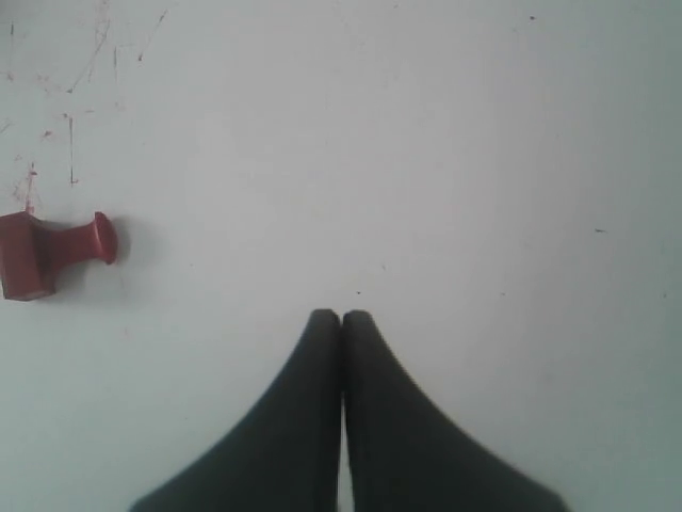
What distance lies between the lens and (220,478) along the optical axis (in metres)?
0.064

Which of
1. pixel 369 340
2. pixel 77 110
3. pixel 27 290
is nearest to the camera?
pixel 369 340

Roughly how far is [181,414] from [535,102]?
273mm

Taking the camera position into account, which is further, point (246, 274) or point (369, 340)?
point (246, 274)

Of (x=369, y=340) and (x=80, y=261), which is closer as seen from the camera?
(x=369, y=340)

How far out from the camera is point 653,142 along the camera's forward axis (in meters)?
0.322

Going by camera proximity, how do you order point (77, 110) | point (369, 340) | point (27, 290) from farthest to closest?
point (77, 110) → point (27, 290) → point (369, 340)

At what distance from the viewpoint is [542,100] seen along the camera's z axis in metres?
0.325

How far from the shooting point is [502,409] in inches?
11.23

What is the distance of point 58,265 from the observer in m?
0.286

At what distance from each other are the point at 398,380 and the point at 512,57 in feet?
0.970

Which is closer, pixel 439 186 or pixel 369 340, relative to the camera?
pixel 369 340

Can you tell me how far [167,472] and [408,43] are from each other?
11.09 inches

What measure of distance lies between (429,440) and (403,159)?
255 millimetres

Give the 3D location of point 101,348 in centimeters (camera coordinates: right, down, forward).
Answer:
(-12.9, 6.2, 28.6)

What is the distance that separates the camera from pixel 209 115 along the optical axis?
12.46 inches

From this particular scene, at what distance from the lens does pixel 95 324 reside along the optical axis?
0.947ft

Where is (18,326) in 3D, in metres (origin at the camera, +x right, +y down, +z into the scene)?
(-0.174, 0.051, 0.287)

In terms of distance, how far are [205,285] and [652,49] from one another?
31.2 centimetres

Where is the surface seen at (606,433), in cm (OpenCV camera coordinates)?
(14.3, 10.8, 28.4)

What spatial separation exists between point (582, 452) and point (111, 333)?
0.261m

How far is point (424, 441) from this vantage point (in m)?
0.071

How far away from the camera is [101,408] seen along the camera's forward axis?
0.280 m
